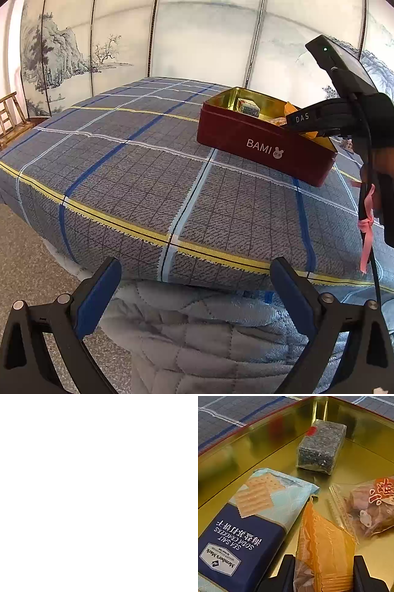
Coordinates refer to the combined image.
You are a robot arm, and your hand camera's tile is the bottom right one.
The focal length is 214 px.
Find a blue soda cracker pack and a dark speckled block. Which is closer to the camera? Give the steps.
Blue soda cracker pack: pixel (238, 538), depth ≈ 13.9 cm
Dark speckled block: pixel (321, 446), depth ≈ 19.6 cm
Depths: 13.9 < 19.6
Closer: blue soda cracker pack
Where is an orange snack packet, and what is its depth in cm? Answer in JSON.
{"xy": [325, 548], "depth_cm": 10.3}
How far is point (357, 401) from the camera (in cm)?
33.6
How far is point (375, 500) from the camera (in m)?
0.17
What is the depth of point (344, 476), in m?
0.21
